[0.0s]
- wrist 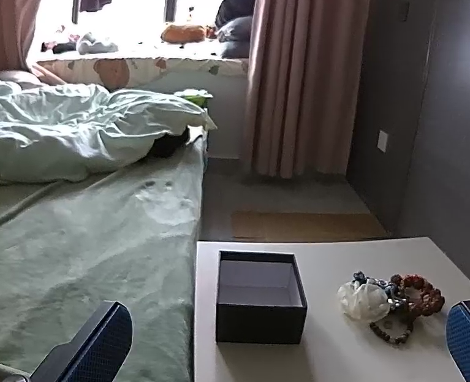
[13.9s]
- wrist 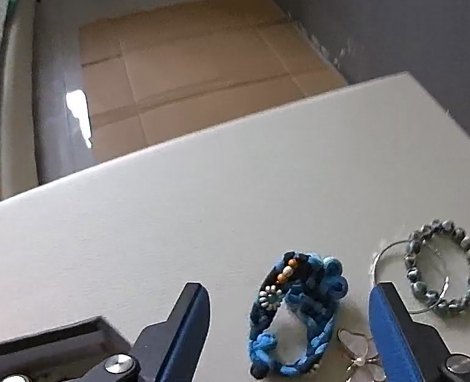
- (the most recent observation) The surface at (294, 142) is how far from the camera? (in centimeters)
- Maybe 27.3cm.
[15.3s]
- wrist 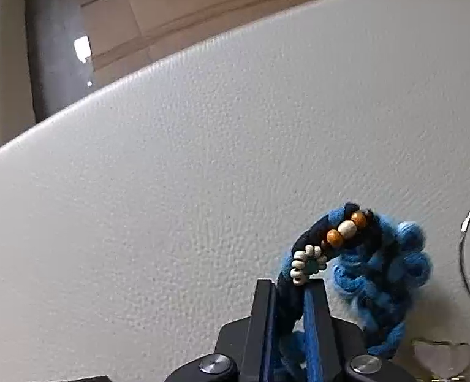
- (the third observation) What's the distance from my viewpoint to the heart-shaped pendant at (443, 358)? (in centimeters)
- Maybe 11.8cm.
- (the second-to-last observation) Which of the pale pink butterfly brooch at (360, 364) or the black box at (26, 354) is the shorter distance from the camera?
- It's the black box.
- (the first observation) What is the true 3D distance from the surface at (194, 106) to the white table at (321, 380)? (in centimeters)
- I'd say 93.6cm.
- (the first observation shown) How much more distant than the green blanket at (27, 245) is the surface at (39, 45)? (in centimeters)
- 165.6cm, approximately.
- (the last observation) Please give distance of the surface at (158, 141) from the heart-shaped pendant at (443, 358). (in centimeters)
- Somewhere around 14.9cm.
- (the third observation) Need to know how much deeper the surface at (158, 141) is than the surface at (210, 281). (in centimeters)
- 2.4cm.
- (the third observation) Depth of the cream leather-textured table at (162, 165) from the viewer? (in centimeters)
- 16.0cm, roughly.
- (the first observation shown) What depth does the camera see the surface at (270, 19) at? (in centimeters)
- Depth: 170.7cm.
